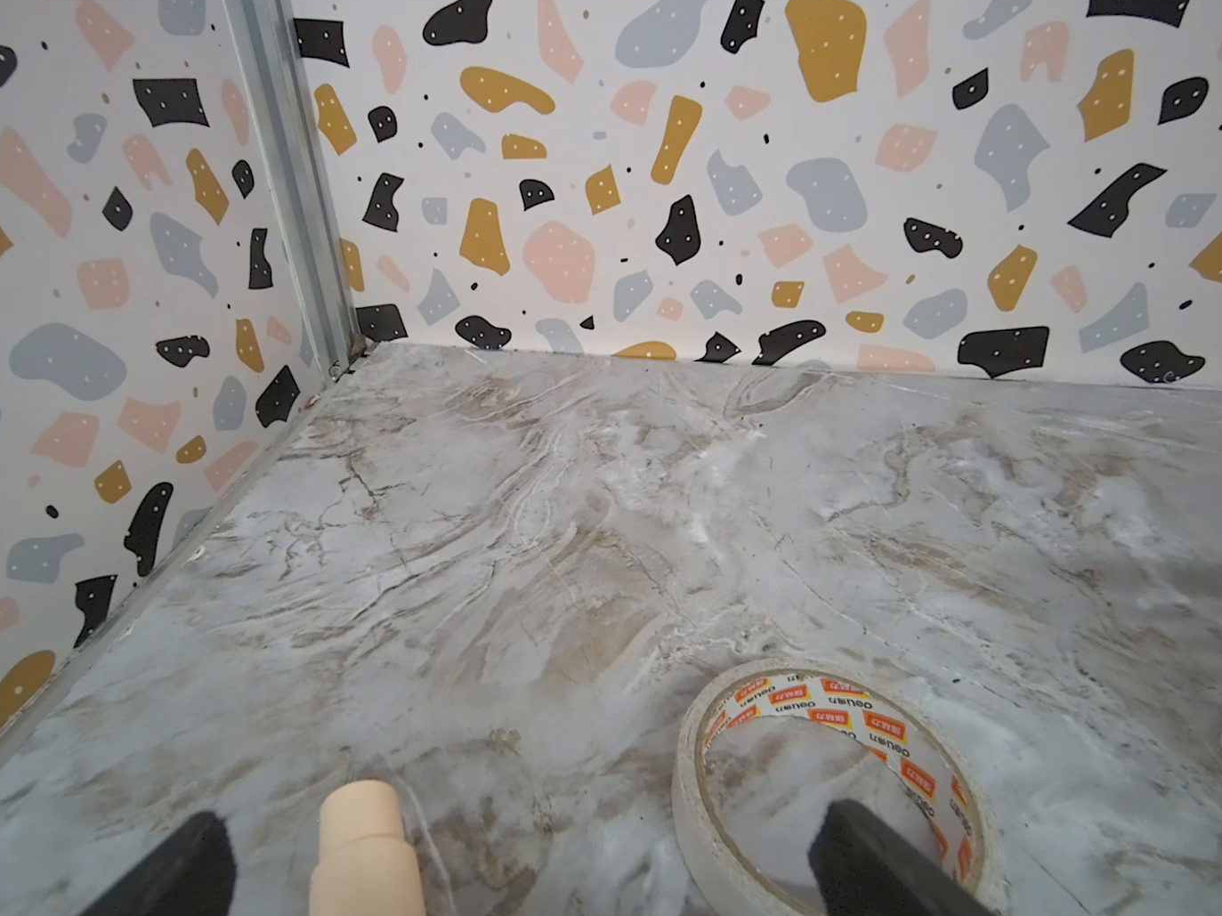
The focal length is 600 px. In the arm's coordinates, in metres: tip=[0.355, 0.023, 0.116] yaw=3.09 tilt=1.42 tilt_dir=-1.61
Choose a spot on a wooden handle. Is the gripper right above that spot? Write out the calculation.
Wooden handle: pixel (368, 879)
Where the gripper would land: below the image
Offset right in the image: about -0.046 m
Offset up in the image: about 0.035 m
Image right, in the arm's axes = (cos(yaw), sin(yaw)) = (cos(3.09), sin(3.09)) = (-0.999, 0.052)
Image up, in the arm's axes = (-sin(yaw), cos(yaw)) = (-0.052, -0.999)
Move = offset right * image right + offset up * image up = -0.046 * (-0.999, 0.052) + 0.035 * (-0.052, -0.999) = (0.044, -0.037) m
Goal = tip + move = (0.355, 0.023) + (0.044, -0.037) = (0.399, -0.014) m
Distance to move = sqrt(0.044^2 + (-0.037)^2) = 0.057 m
Lined up (within 0.02 m)? 0.057 >= 0.02, so no
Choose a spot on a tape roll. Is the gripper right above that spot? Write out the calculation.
Tape roll: pixel (805, 696)
Where the gripper would land: below the image
Offset right in the image: about 0.102 m
Offset up in the image: about 0.094 m
Image right, in the arm's axes = (cos(yaw), sin(yaw)) = (cos(3.09), sin(3.09)) = (-0.999, 0.052)
Image up, in the arm's axes = (-sin(yaw), cos(yaw)) = (-0.052, -0.999)
Move = offset right * image right + offset up * image up = 0.102 * (-0.999, 0.052) + 0.094 * (-0.052, -0.999) = (-0.107, -0.089) m
Goal = tip + move = (0.355, 0.023) + (-0.107, -0.089) = (0.248, -0.066) m
Distance to move = sqrt((-0.107)^2 + (-0.089)^2) = 0.139 m
Lined up (within 0.02 m)? 0.139 >= 0.02, so no
